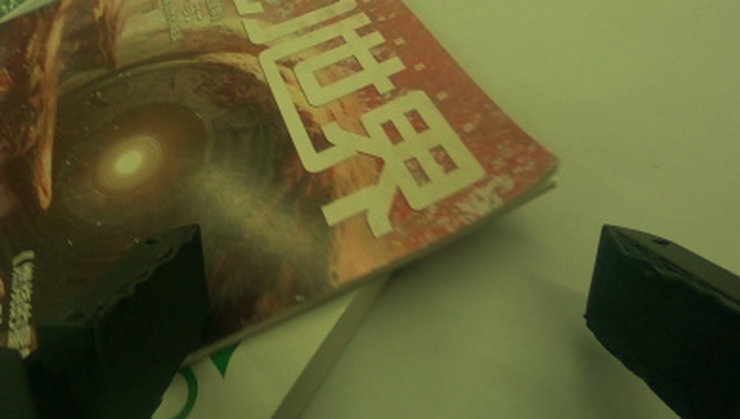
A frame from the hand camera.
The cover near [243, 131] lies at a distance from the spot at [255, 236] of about 3.7cm.
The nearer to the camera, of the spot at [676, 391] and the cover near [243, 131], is the spot at [676, 391].
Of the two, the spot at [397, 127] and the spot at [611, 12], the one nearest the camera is the spot at [397, 127].
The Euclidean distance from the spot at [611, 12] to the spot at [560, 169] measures 7.6cm.
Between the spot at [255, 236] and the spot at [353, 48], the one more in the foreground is the spot at [255, 236].
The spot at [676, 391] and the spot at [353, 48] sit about 12.5cm from each other.
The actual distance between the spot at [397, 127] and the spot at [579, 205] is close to 5.7cm.
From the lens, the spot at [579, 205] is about 12.0cm away.
